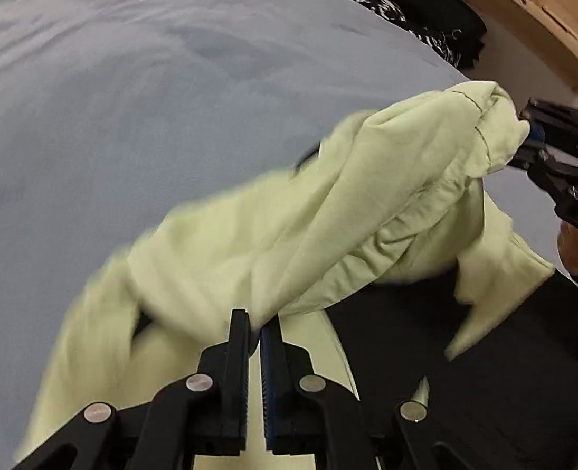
The camera sees the surface at (450, 39) at a depth of 74.0 cm.
The surface at (100, 96) sits 30.7 cm from the camera.
The distance separating the surface at (192, 174) and the surface at (450, 39) is roughly 90.4 cm.
The surface at (62, 121) is at a depth of 27.8 cm.
The camera's distance to the surface at (192, 174) comes out to 28.7 cm.
In camera coordinates, the surface at (23, 245) has a depth of 21.1 cm.
